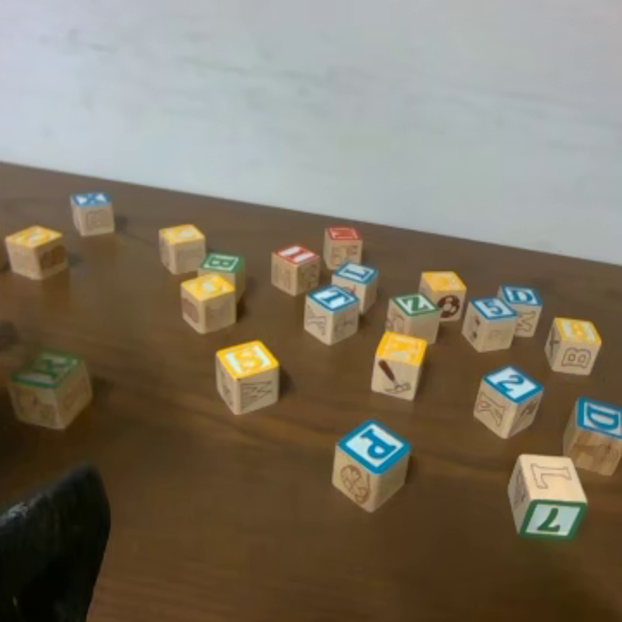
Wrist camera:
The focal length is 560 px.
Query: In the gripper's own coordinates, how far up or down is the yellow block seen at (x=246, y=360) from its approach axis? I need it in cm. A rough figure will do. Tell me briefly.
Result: The gripper should go 10 cm down.
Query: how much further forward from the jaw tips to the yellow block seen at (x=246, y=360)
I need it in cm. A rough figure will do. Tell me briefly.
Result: Something like 23 cm.
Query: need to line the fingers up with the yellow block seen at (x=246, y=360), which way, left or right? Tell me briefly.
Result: For the yellow block seen at (x=246, y=360), it's left.
